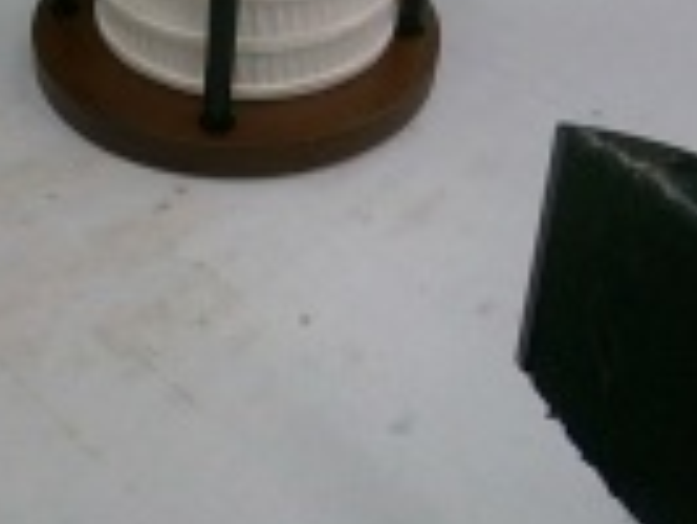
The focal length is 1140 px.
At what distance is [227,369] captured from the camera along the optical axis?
9.21 inches

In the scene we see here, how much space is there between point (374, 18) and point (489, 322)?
0.266ft

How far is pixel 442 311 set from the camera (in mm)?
253

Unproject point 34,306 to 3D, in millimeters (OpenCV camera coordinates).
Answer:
(-67, 10, 239)

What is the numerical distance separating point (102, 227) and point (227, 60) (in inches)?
1.86

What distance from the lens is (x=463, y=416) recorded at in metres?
0.234

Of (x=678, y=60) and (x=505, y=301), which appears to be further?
(x=678, y=60)

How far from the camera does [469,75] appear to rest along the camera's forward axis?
31.7 cm

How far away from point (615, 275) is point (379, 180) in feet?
0.585

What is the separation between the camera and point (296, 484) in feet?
0.710

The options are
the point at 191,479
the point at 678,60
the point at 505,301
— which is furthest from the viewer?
the point at 678,60

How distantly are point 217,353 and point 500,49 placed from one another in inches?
5.31

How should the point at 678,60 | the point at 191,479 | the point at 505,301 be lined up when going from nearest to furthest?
the point at 191,479
the point at 505,301
the point at 678,60

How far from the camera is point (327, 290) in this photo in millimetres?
254

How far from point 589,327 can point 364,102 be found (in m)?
0.182

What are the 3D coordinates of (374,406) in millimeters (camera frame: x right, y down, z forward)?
(4, 28, 233)

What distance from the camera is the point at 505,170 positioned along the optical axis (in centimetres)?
29.0

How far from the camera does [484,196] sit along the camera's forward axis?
282 mm

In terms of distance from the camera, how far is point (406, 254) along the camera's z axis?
0.265 meters

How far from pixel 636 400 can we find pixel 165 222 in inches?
6.82

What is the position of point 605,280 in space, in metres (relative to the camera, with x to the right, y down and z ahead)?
(0.021, 0.002, 0.107)
